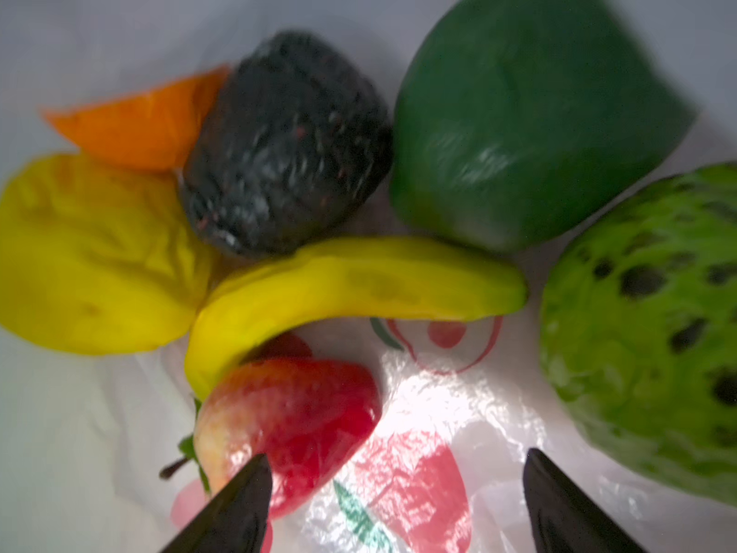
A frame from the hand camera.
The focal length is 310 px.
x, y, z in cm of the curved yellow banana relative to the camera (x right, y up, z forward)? (-1.3, -0.1, 10.5)
